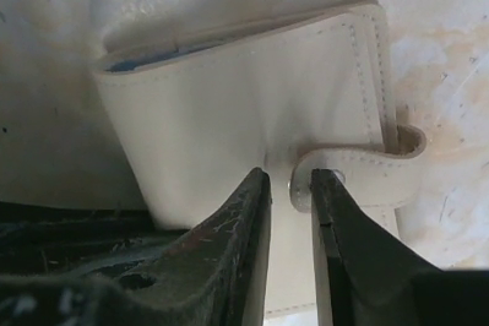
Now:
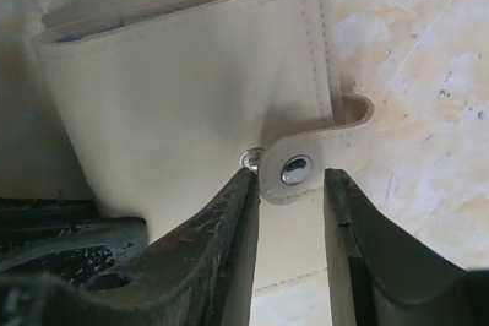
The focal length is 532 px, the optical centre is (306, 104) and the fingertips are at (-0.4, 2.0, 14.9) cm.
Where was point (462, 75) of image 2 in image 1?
out of view
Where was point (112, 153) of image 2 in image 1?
[164, 172]
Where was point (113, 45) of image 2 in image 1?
[163, 76]
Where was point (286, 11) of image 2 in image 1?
[336, 42]
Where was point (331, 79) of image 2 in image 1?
[386, 108]
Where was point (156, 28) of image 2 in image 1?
[203, 61]
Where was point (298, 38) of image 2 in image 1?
[349, 69]
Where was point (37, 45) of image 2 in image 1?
[93, 71]
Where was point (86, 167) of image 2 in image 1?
[141, 183]
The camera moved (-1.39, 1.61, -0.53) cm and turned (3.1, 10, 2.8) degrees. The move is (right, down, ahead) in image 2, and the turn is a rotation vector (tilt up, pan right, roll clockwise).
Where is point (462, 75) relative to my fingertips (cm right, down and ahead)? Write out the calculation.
Match in image 1: out of view, so can't triangulate
Estimated depth ≈ 18.8 cm
Right of the camera = (x − centre x) × depth / focal length = (462 − 306) × 18.8 / 532 = 5.5 cm
Down from the camera = (y − centre y) × depth / focal length = (75 − 104) × 18.8 / 532 = -1.0 cm
Offset = (right, down, depth) − fingertips = (5.5, -1.0, 18.8) − (-0.4, 2.0, 14.9) = (5.9, -3.0, 3.9) cm
Is that point where the fingertips would close? no
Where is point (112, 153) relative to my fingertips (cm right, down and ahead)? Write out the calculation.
Match in image 1: (164, 172)
Lens distortion: small
With the camera's turn undone = (164, 172) rotated by (-3.1, -10, -2.8) degrees = (61, 217)
Shift in y = 217 − 153 = 64 px
Pixels from centre = 217 − 104 = 113 px
Depth = (focal length × move down − pixels from centre × move ahead) / shift = (532 × 1.61 − 113 × (-0.53)) / 64 = (856.52 − (-59.89)) / 64 = 916.41 / 64 = 14.3 cm
Right of the camera = (x − centre x) × depth / focal length = (112 − 306) × 14.3 / 532 = -5.2 cm
Down from the camera = (y − centre y) × depth / focal length = (153 − 104) × 14.3 / 532 = 1.3 cm
Offset = (right, down, depth) − fingertips = (-5.2, 1.3, 14.3) − (-0.4, 2.0, 14.9) = (-4.8, -0.7, -0.6) cm
Is that point where the fingertips would close? maybe
